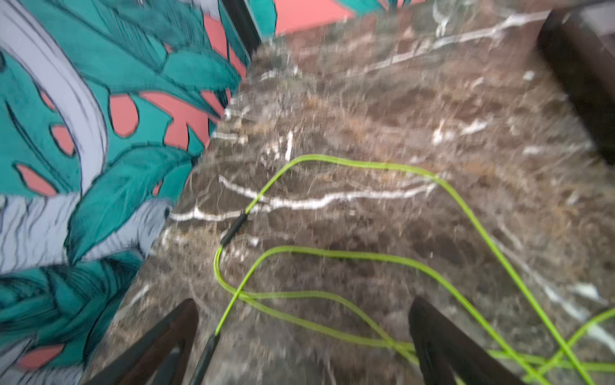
The offset in depth of the point at (133, 146) relative to the small dark sleeve @ (234, 228) is 4.6 cm.
Looking through the camera, the wired earphones @ (366, 164) are about 20.7 cm away.
The point at (201, 269) has a depth from the camera of 20.8 cm.
The estimated distance from the wired earphones @ (366, 164) to the small dark sleeve @ (234, 228) is 14.4 cm.
The distance from the camera to the point at (542, 157) is 16.0 cm.
Between the point at (231, 250) and the point at (269, 171), the more distant from the lens is the point at (269, 171).
The straight-line distance between the point at (201, 269) and the point at (319, 287) is 11.8 cm.
Straight-line distance, the point at (542, 157) to the point at (266, 71): 34.6 cm.
